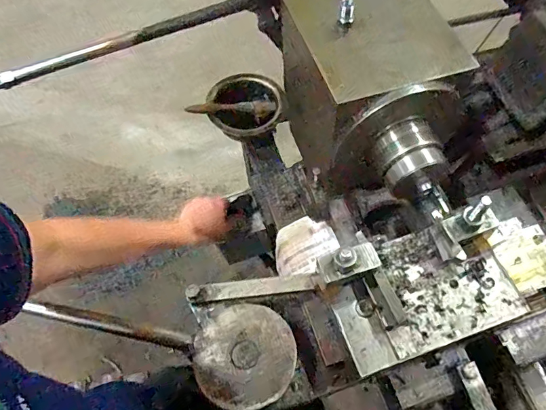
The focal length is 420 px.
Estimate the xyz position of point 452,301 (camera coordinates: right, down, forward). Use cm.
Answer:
(17.3, 9.2, 39.2)

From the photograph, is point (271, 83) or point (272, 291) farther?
point (271, 83)

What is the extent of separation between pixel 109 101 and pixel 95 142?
29.5 cm

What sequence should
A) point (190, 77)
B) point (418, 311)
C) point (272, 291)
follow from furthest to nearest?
point (190, 77) → point (272, 291) → point (418, 311)

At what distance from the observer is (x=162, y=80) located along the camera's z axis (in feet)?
6.34

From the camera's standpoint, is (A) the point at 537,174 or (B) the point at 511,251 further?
(A) the point at 537,174

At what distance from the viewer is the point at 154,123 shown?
67.92 inches

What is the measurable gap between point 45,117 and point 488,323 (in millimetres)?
1856

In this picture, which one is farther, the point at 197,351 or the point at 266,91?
the point at 266,91

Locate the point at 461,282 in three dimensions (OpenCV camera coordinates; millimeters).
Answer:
(186, 76, 401)

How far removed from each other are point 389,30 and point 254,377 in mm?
375

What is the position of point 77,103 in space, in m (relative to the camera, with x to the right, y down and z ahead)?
(-0.815, -0.424, 1.805)

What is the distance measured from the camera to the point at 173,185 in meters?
1.59

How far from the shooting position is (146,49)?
1.84m

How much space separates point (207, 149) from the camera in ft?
5.39

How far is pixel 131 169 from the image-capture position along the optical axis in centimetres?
163.1

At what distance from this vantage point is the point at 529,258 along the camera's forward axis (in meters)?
0.45

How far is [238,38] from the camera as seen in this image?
6.073ft

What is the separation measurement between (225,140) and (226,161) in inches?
3.24

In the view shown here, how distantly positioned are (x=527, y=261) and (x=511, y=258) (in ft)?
0.06

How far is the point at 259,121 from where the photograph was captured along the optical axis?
728 mm

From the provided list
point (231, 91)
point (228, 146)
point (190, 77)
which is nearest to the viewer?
point (231, 91)

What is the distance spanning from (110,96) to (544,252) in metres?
1.86
